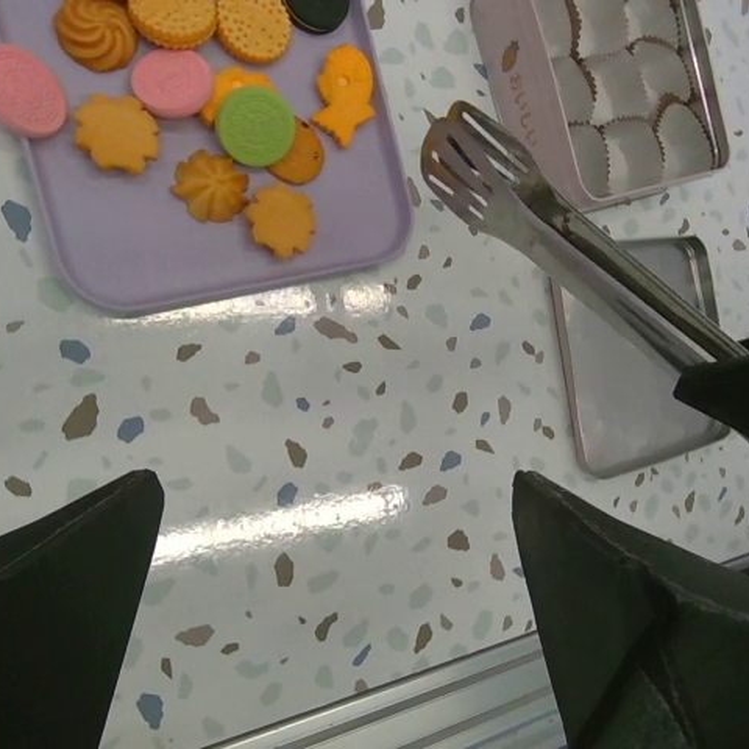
Sweeping sideways from the photo's centre, which direction gets you to the edge without ever passing the lilac tray at (130, 248), left or right?
Answer: right
Would lifting the lilac tray at (130, 248) straight up in the picture leave it on the left side of the image?
Answer: yes
